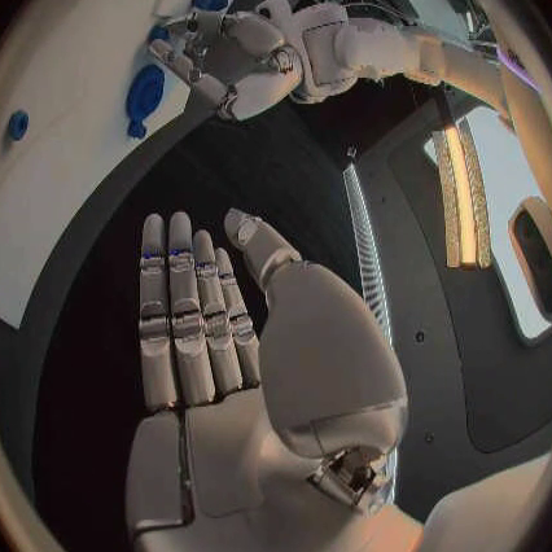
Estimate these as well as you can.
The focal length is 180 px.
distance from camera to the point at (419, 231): 142 cm
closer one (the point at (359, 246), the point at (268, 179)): the point at (268, 179)
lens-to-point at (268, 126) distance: 151 cm
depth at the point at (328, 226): 166 cm
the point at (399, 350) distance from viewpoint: 133 cm
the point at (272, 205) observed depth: 119 cm
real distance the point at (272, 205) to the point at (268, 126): 87 cm
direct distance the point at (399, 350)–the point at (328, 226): 119 cm
